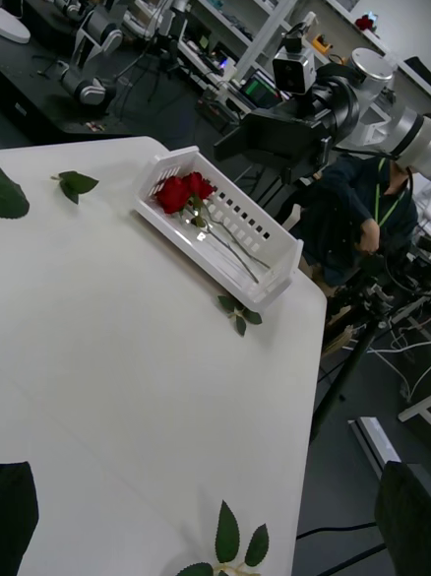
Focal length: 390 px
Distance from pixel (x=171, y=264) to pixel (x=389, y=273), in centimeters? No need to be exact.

67

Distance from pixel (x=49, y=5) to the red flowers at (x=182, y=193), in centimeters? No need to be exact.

386

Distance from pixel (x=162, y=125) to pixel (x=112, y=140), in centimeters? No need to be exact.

282

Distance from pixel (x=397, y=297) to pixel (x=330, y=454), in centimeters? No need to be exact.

109

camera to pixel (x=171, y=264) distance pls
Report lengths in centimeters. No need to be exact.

76

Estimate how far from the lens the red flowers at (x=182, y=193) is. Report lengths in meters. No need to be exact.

0.83

